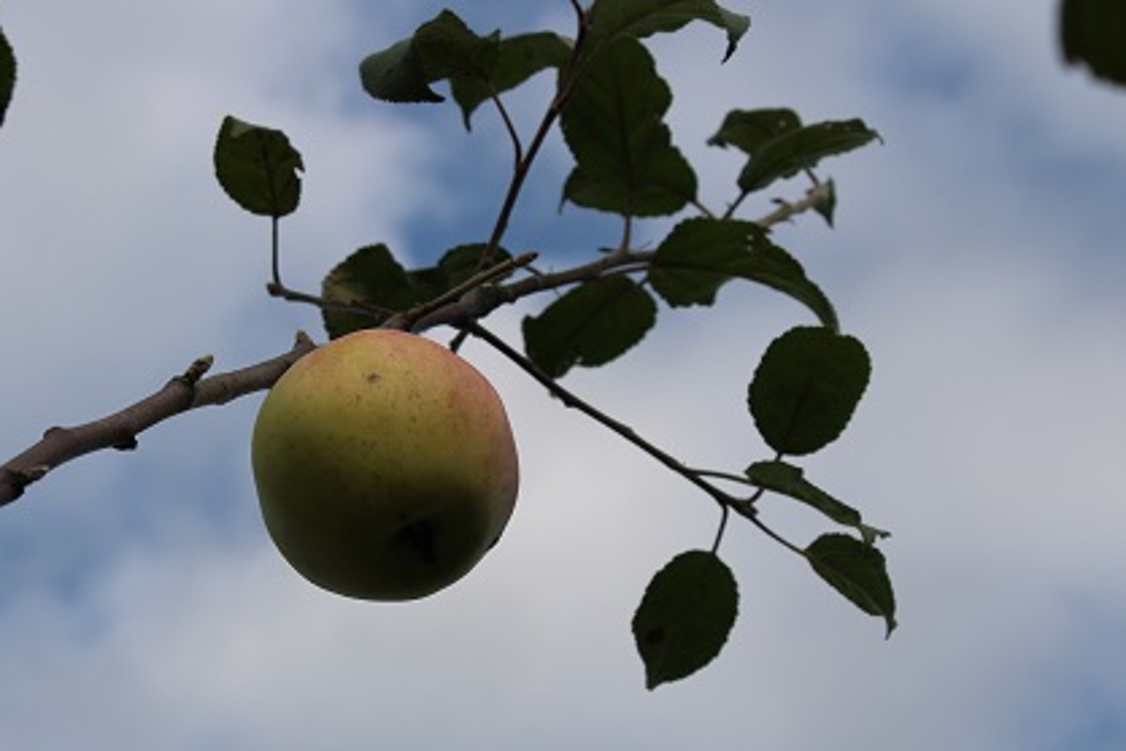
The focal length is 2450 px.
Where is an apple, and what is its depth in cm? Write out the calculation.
Pixel: (384, 465)
Opposite edges: (338, 339), (430, 592)
Size in pixels = √((430 − 338)² + (592 − 339)²) = 269 px
Real size ≈ 7.2 cm
Depth = focal length × real size / size in pixels = 2450 × 7.2 / 269 = 65.6 cm
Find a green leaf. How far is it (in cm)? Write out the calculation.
Pixel: (730, 260)
Opposite edges: (657, 249), (830, 301)
Size in pixels = √((830 − 657)² + (301 − 249)²) = 181 px
Real size ≈ 5.5 cm
Depth = focal length × real size / size in pixels = 2450 × 5.5 / 181 = 74.4 cm
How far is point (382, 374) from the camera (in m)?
0.651
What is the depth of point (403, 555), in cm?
66.0
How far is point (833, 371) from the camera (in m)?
0.718
